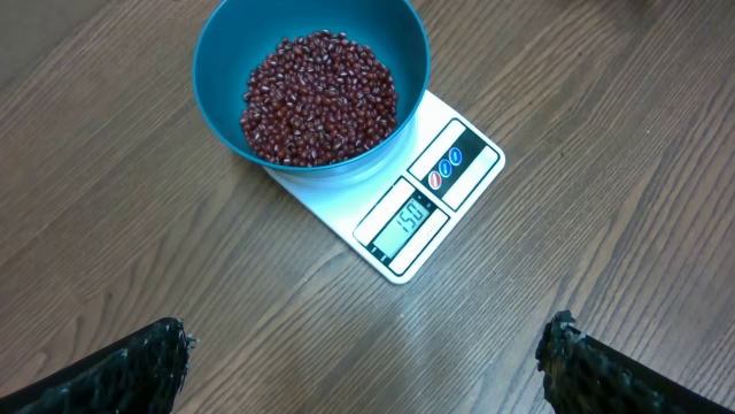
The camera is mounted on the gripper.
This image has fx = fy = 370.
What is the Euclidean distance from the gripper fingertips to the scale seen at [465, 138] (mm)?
It measures 267 mm.
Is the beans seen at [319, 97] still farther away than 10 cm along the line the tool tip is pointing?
Yes.
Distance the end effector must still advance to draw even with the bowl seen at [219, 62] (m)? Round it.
0.23 m ahead.
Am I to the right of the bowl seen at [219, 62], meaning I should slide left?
Yes.
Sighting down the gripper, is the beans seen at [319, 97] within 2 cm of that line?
No.
